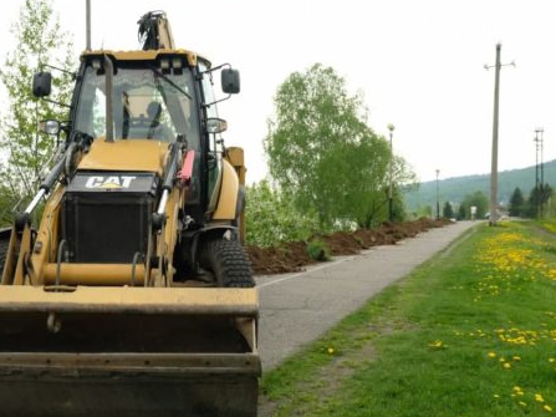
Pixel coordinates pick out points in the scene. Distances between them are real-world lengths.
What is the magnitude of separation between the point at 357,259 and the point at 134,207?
15243 millimetres

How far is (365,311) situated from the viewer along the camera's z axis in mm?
10212

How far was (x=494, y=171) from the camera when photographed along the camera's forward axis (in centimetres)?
4027

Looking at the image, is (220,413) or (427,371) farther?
(427,371)

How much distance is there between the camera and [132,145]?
7.17 metres

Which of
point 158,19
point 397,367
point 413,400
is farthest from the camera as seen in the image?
point 158,19

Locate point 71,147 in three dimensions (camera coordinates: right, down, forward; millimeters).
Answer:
(-2017, -598, 7113)

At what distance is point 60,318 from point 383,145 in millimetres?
43280

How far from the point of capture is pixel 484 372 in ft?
21.0

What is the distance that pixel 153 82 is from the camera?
7827mm

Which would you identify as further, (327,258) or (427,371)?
(327,258)

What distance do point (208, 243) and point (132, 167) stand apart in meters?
1.19

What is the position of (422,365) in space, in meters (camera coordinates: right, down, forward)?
(1.27, 1.39, 6.70)

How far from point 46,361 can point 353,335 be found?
473cm

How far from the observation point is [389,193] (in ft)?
153

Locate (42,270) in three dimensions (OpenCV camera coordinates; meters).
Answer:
(-1.95, 0.52, 6.03)

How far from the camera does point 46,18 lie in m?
13.5

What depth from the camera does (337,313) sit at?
34.0 ft

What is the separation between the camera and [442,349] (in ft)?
24.4

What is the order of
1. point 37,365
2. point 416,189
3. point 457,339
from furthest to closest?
1. point 416,189
2. point 457,339
3. point 37,365

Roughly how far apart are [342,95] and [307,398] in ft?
138

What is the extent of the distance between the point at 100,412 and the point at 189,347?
847 mm

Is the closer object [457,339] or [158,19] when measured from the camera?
[457,339]
